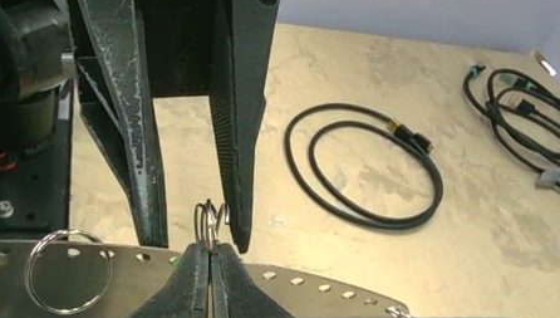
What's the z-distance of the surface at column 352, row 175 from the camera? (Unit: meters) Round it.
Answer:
Around 0.57 meters.
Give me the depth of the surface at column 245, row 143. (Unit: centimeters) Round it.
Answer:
It's roughly 17 centimeters from the lens.
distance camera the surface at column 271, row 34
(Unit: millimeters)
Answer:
It's about 169 millimeters away.
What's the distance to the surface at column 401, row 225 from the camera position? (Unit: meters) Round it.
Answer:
About 0.53 meters from the camera.
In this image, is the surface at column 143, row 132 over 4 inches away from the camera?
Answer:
yes
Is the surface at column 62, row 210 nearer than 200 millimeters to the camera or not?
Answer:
no
